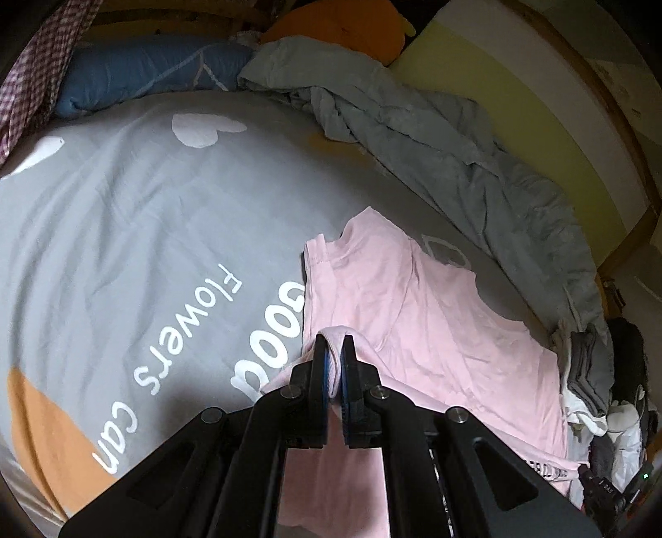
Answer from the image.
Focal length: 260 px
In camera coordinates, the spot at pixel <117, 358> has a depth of 3.7 inches.
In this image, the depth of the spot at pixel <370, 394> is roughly 3.0 inches.
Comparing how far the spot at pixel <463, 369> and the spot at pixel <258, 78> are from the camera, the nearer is the spot at pixel <463, 369>.
